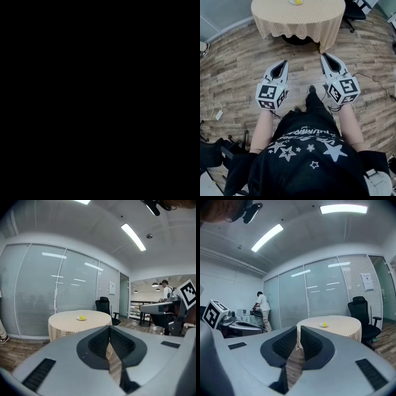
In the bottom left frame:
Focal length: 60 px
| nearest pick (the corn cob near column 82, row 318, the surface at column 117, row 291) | the corn cob near column 82, row 318 |
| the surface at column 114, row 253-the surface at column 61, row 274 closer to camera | the surface at column 61, row 274 |
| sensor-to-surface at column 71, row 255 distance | 1.3 m |
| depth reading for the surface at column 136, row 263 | 2.5 m |
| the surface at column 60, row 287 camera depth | 1.3 m |
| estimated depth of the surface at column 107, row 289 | 2.0 m |
